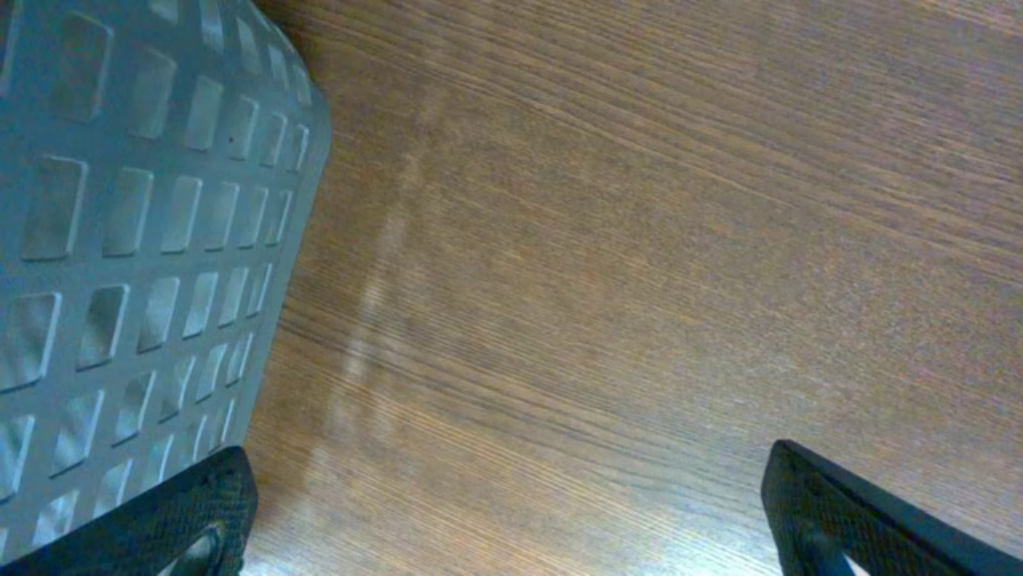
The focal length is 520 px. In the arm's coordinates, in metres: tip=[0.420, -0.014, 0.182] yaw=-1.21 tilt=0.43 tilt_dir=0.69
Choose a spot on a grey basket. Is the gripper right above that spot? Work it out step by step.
Grey basket: at (165, 117)
Spot straight below the gripper: (561, 334)
Gap right in the image ≈ -0.115 m
Gap up in the image ≈ 0.082 m
Image right, in the arm's axes = (cos(yaw), sin(yaw)) = (cos(-1.21), sin(-1.21)) = (0.353, -0.936)
Image up, in the arm's axes = (-sin(yaw), cos(yaw)) = (0.936, 0.353)
Move = gap right × image right + gap up × image up = -0.115 × (0.353, -0.936) + 0.082 × (0.936, 0.353) = (0.036, 0.137) m
Goal = tip + move = (0.420, -0.014) + (0.036, 0.137) = (0.456, 0.123) m
Length of the move = √(0.036² + 0.137²) = 0.142 m
Lined up (within 0.02 m)? 0.142 ≥ 0.02, so no
